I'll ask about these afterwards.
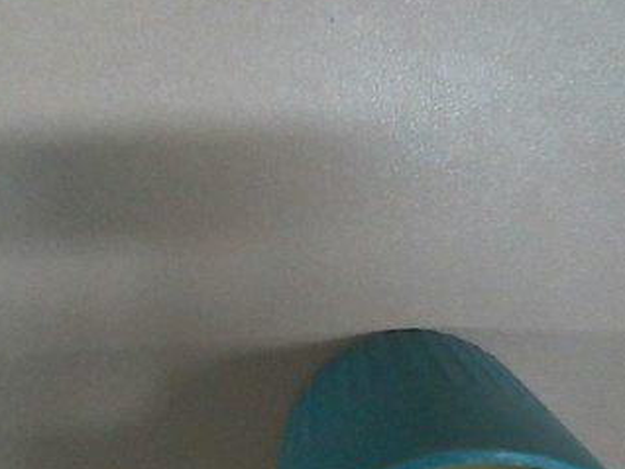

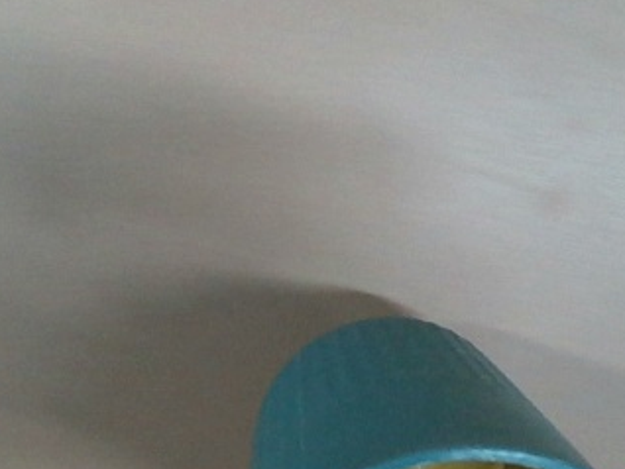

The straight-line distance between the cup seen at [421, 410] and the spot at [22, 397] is 17.4 cm.
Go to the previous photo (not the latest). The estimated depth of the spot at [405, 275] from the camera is 21.2 cm.
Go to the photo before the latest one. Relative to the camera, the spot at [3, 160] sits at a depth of 20.7 cm.
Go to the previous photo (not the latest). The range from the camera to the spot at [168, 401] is 21.7 cm.
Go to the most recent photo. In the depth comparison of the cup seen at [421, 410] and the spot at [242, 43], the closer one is the cup seen at [421, 410].
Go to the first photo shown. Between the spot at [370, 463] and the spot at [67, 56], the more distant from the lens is the spot at [67, 56].
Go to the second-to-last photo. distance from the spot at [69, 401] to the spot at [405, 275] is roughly 10.3 cm
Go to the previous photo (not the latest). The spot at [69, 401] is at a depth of 21.6 cm.
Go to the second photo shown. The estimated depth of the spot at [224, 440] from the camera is 25.7 cm.
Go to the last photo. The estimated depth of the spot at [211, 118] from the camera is 24.5 cm.
